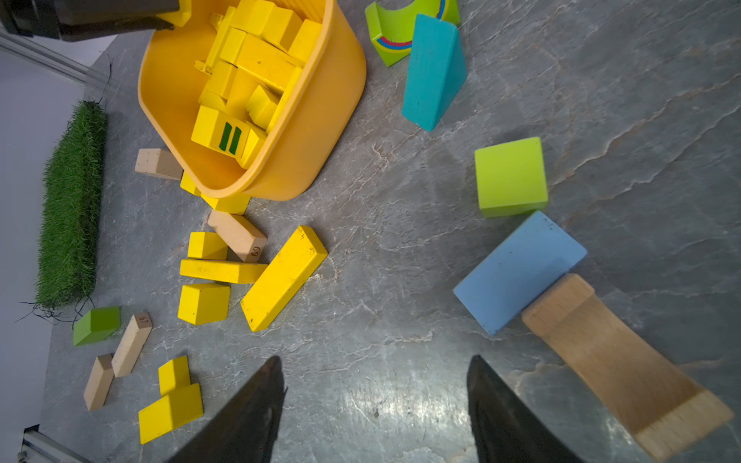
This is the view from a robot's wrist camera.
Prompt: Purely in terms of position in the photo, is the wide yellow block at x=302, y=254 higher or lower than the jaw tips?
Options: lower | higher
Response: higher

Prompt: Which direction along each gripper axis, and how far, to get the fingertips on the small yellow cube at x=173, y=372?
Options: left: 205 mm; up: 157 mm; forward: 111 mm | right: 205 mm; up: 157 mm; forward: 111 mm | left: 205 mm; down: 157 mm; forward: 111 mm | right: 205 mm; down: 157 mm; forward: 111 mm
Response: left: 205 mm; down: 157 mm; forward: 111 mm

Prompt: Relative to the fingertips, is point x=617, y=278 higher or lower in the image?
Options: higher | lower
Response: higher

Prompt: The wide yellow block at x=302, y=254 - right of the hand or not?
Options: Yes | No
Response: No

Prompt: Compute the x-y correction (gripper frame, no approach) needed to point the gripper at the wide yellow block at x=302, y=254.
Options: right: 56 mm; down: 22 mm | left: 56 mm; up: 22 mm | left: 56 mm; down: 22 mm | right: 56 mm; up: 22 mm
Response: left: 56 mm; down: 22 mm

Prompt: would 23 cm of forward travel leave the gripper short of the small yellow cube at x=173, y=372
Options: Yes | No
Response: No

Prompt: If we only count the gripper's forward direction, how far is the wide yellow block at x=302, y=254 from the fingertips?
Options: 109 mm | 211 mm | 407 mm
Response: 109 mm

